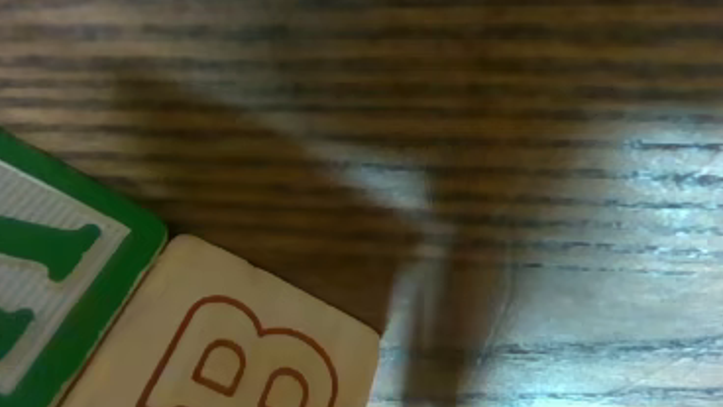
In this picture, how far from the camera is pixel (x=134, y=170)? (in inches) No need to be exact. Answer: 3
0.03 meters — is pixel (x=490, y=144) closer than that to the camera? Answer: No
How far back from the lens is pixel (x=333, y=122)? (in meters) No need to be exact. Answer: 0.07
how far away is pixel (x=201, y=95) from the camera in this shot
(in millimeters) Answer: 68
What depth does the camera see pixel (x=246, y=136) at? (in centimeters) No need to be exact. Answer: 7
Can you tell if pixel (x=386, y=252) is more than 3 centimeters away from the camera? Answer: Yes
